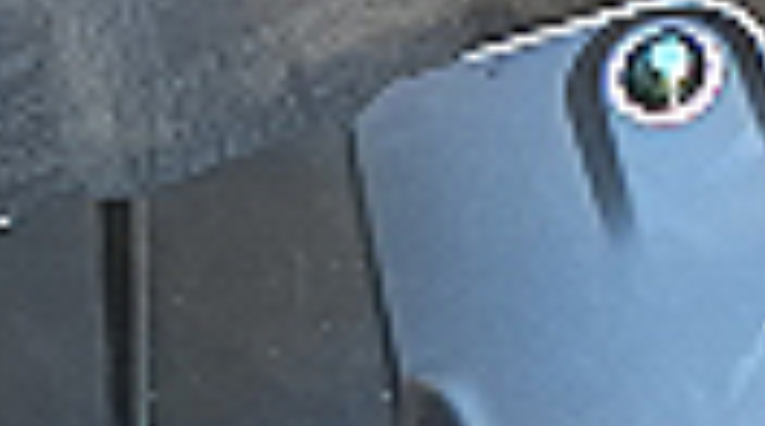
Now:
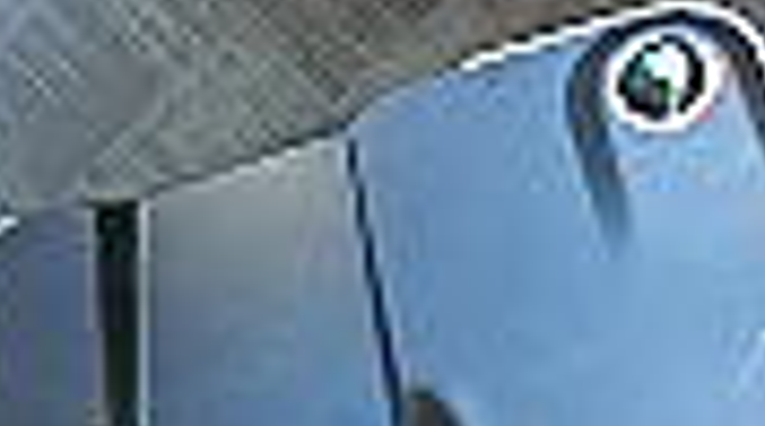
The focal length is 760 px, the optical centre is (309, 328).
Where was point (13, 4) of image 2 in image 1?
out of view
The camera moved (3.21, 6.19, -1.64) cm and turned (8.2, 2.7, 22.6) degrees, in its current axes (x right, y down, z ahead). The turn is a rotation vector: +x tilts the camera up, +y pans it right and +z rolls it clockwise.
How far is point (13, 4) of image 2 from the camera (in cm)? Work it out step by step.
Match in image 1: out of view, so can't triangulate
Depth ≈ 94.0 cm
